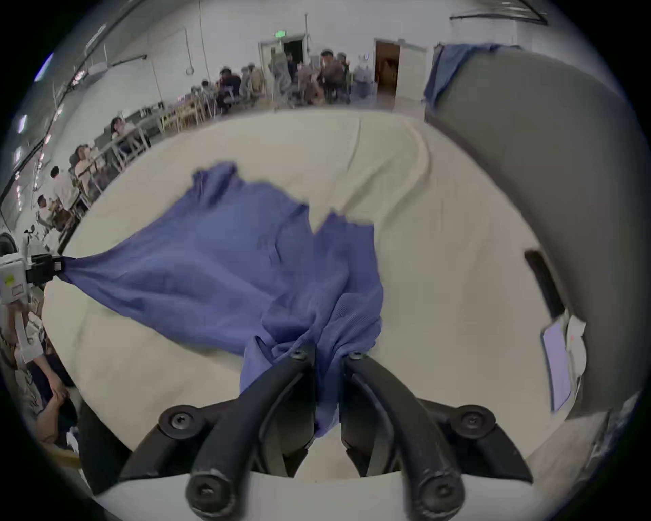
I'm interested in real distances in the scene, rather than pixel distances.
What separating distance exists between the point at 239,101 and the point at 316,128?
450.2cm

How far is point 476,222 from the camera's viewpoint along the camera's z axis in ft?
1.04

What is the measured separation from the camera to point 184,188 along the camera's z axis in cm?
42.5

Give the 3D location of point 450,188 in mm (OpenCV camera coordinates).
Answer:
(304, -176, 385)

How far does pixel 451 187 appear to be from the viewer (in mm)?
388

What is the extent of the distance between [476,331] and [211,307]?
324mm

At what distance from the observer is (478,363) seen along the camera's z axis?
173 mm

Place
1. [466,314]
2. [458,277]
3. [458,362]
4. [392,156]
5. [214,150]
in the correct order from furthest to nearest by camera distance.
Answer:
[214,150]
[392,156]
[458,277]
[466,314]
[458,362]

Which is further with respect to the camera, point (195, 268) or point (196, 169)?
point (196, 169)

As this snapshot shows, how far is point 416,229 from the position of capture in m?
0.30

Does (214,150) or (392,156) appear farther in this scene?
(214,150)

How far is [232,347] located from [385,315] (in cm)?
17.3

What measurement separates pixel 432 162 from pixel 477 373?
53.8 cm

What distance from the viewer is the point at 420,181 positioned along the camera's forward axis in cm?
39.2

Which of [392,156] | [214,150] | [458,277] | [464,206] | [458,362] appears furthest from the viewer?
[214,150]

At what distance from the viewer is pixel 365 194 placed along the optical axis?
359mm

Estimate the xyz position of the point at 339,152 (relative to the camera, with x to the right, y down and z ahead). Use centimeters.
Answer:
(3.9, -30.3, 48.5)

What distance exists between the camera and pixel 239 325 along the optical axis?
0.507 feet

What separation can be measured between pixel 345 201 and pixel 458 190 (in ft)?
0.98

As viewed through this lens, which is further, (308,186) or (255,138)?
(255,138)

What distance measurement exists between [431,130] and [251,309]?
40.24 inches

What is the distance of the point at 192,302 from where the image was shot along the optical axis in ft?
0.55

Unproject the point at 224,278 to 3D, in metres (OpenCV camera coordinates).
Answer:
(-0.102, 0.018, 0.178)
